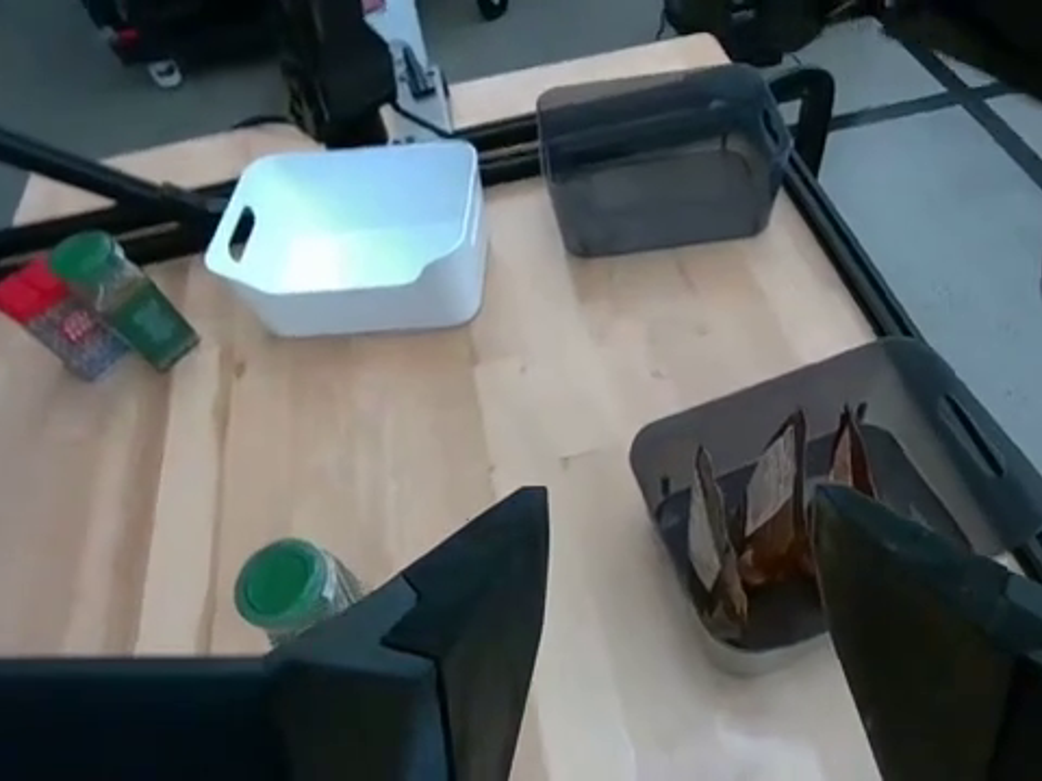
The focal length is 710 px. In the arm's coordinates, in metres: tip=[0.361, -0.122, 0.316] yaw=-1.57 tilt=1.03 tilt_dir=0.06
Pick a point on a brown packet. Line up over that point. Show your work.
Brown packet: pixel (730, 619)
Where the gripper would land: below the image
Error right in the image ≈ 0.024 m
Error up in the image ≈ 0.071 m
Image right, in the arm's axes = (cos(yaw), sin(yaw)) = (cos(-1.57), sin(-1.57)) = (0.001, -1.000)
Image up, in the arm's axes = (-sin(yaw), cos(yaw)) = (1.000, 0.001)
Move = error right · image right + error up · image up = 0.024 · (0.001, -1.000) + 0.071 · (1.000, 0.001) = (0.071, -0.024) m
Target = tip + move = (0.361, -0.122) + (0.071, -0.024) = (0.432, -0.146) m
Distance to move = √(0.071² + (-0.024)²) = 0.075 m
Already lined up (within 0.02 m)? 0.075 ≥ 0.02, so no
